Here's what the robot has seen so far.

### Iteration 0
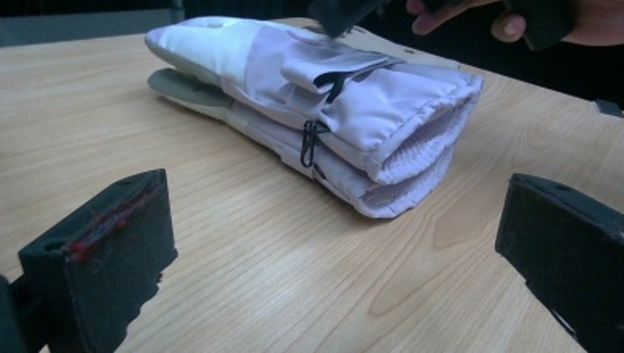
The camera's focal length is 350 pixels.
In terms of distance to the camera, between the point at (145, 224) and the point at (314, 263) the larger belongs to the point at (314, 263).

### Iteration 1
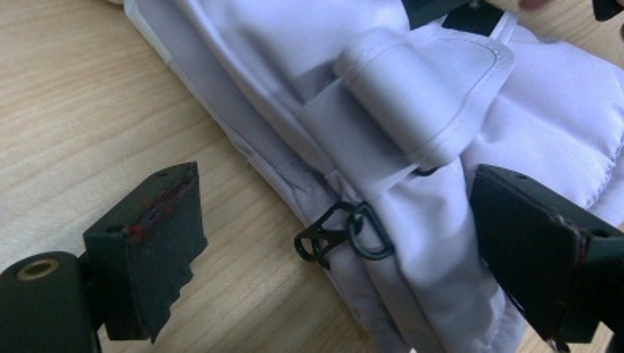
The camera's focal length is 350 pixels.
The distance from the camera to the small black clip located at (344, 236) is 8.8 cm.

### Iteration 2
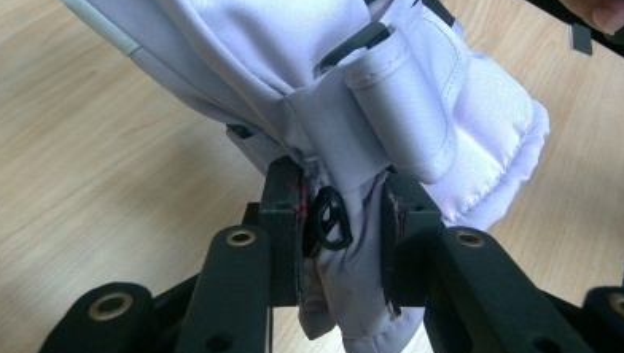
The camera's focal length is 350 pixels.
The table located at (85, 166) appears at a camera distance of 22.3 cm.
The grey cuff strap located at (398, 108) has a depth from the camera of 7.1 cm.
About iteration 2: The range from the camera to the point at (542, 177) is 29.1 cm.
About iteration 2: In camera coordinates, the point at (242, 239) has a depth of 7.4 cm.
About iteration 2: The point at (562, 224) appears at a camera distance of 27.4 cm.
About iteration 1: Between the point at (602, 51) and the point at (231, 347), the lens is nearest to the point at (231, 347).
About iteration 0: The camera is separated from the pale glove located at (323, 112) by 18.6 cm.
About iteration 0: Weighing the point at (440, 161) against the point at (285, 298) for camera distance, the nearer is the point at (285, 298).
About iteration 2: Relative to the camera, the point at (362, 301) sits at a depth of 9.3 cm.
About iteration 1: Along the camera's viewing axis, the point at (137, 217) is 6.3 cm out.
